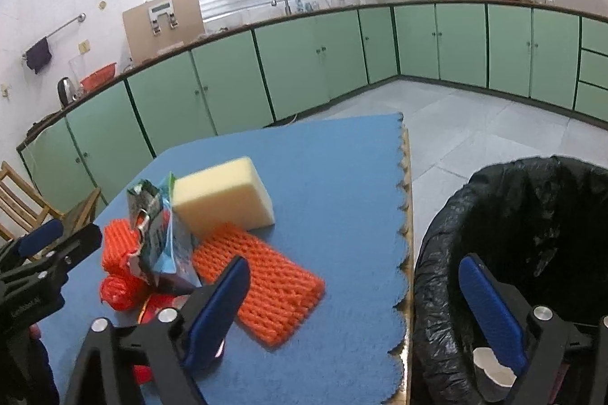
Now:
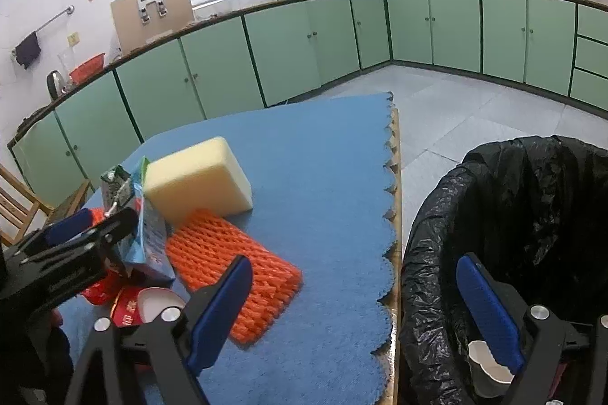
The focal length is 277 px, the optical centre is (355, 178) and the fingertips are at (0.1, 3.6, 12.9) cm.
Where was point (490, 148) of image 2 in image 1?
[494, 170]
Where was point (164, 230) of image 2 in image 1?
[190, 243]
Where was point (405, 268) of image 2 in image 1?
[417, 278]
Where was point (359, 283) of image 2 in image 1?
[376, 292]
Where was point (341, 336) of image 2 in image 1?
[359, 339]
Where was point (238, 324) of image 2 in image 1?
[267, 327]
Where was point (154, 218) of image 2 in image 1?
[181, 231]
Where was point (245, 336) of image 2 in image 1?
[274, 339]
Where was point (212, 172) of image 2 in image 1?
[239, 190]
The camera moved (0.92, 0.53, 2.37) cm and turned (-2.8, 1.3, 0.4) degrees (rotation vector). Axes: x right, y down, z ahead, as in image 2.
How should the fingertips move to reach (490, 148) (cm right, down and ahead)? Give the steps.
Match in image 1: (494, 170)
Lens distortion: too large to triangulate
Depth by eye ~ 23.9 cm
Right of the camera ~ 12.9 cm
Down from the camera ~ -2.9 cm
Offset = (right, down, depth) - fingertips = (12.9, -2.9, 23.9) - (0.1, 3.6, 12.9) = (12.8, -6.5, 11.0) cm
Would closing now pinch that exact spot? no
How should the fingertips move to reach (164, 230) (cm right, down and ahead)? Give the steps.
Match in image 1: (190, 243)
Lens distortion: too large to triangulate
Depth by eye ~ 21.7 cm
Right of the camera ~ -18.4 cm
Down from the camera ~ 5.0 cm
Offset = (right, down, depth) - fingertips = (-18.4, 5.0, 21.7) - (0.1, 3.6, 12.9) = (-18.5, 1.4, 8.8) cm
Would closing now pinch that exact spot? no
